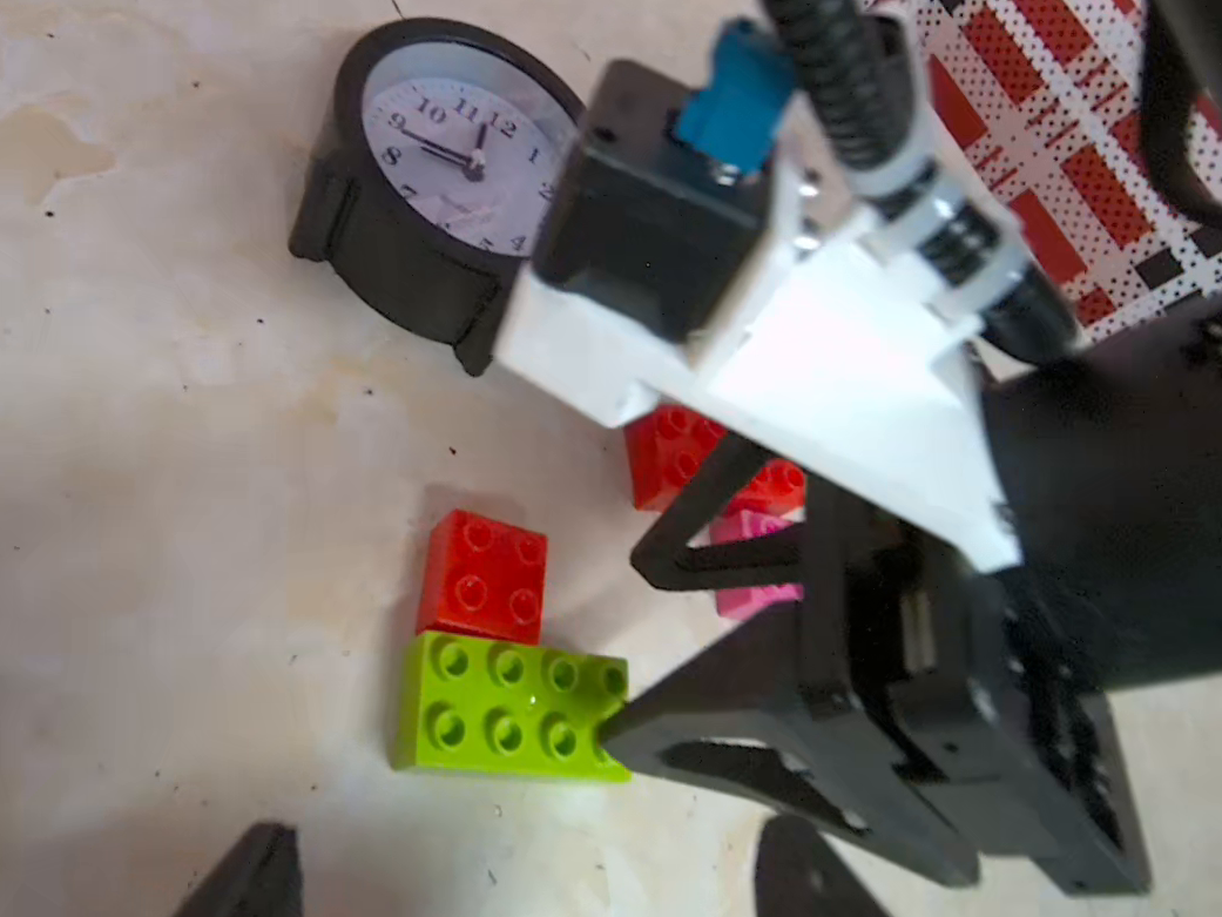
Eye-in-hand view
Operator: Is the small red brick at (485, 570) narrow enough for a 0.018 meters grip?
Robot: no
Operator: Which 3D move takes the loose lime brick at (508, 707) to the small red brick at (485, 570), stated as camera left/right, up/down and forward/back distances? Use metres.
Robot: left by 0.007, then up by 0.032, then forward by 0.014
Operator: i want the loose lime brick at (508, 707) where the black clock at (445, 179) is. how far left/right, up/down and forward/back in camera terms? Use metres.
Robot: left by 0.023, then up by 0.149, then forward by 0.058
